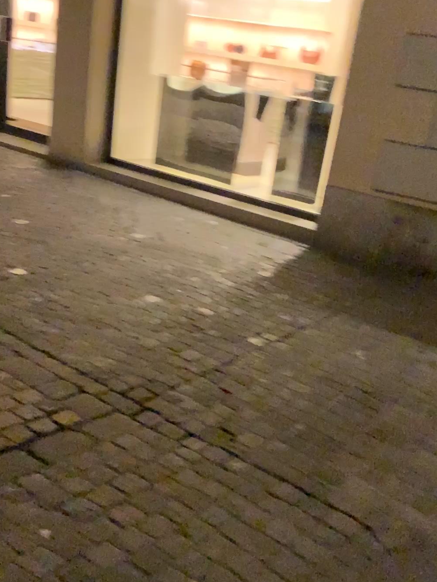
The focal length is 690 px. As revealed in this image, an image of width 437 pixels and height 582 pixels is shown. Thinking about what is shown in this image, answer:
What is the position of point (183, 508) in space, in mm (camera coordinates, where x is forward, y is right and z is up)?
(2134, -106, -674)

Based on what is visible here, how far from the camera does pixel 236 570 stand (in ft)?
6.26

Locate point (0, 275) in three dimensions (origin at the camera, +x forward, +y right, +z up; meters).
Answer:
(3.86, -1.21, 0.08)

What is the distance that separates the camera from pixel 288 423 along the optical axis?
2.77 m

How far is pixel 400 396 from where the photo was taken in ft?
10.2

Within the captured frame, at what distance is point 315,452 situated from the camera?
2585mm

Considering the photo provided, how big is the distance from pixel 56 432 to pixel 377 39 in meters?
3.84

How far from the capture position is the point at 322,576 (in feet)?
6.39

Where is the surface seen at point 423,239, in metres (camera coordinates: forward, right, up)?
(4.89, 1.45, 0.36)

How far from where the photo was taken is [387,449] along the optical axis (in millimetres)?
2675

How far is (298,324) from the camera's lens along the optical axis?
12.4 feet

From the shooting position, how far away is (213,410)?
9.16ft

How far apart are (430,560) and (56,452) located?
1.25m

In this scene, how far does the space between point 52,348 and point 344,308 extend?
1.81m

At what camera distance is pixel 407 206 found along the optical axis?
4926 mm
